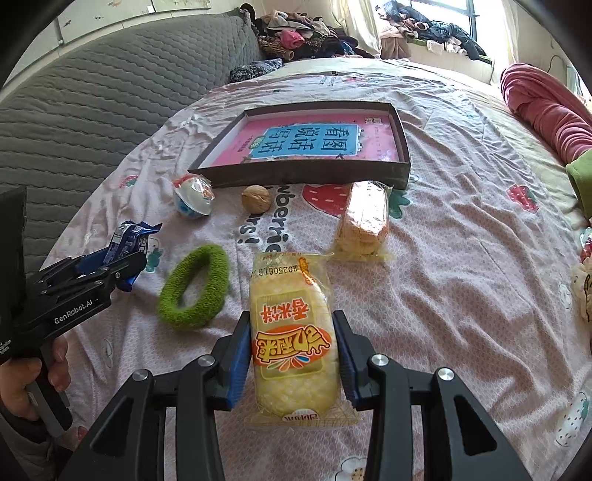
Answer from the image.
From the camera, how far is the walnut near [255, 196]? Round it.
around 24cm
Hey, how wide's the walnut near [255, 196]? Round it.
around 3cm
